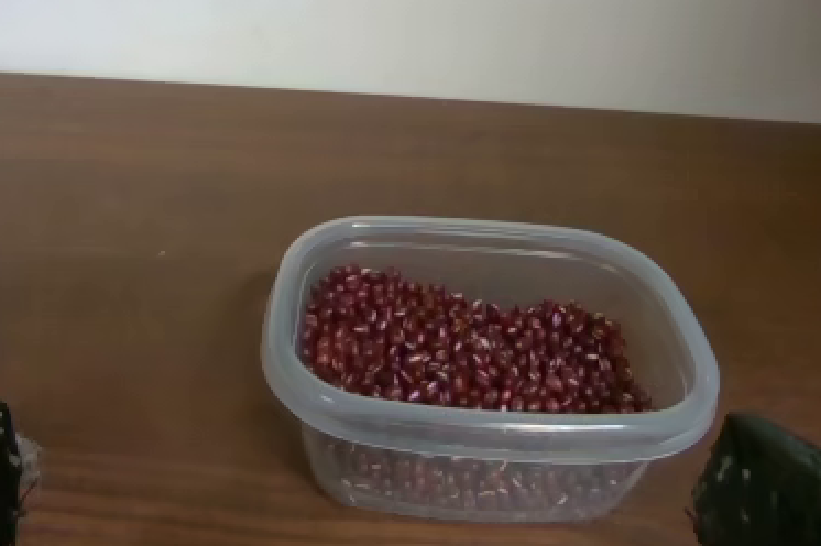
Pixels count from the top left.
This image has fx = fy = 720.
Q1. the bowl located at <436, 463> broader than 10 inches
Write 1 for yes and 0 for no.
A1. 0

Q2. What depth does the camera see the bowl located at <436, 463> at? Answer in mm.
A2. 244 millimetres

